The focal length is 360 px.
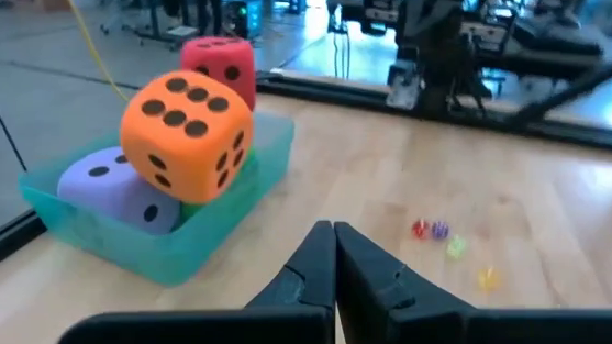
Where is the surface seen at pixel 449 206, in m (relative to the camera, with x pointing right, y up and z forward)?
(0.179, -0.042, 0.445)

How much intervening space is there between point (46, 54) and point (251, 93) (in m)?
4.275

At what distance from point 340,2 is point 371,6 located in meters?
0.597

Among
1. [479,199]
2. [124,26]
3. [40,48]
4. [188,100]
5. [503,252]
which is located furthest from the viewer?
[124,26]

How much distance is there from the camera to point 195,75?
285 millimetres

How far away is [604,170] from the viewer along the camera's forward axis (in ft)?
1.786

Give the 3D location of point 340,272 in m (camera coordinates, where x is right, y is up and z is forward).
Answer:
(0.008, -0.024, 0.086)

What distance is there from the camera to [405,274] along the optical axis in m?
0.071

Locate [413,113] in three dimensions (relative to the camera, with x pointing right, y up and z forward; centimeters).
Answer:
(20.4, 11.0, 67.7)

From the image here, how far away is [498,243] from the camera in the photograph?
1.279 ft

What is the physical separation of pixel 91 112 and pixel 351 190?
8.541 ft

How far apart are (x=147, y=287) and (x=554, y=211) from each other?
47.4 centimetres

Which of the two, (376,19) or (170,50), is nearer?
(376,19)

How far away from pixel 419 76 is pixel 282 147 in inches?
14.27

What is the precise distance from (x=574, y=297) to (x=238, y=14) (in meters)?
4.474

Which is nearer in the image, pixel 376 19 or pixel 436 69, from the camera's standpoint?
pixel 376 19

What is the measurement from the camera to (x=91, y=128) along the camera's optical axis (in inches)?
90.07

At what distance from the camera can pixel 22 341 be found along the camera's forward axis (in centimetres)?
26.2

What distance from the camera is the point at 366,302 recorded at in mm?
70

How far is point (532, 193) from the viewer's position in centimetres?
47.8

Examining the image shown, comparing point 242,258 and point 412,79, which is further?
point 412,79

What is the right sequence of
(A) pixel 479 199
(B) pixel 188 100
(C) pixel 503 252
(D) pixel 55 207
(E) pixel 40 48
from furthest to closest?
(E) pixel 40 48 > (A) pixel 479 199 > (C) pixel 503 252 > (D) pixel 55 207 > (B) pixel 188 100

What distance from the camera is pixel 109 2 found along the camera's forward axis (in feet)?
15.178
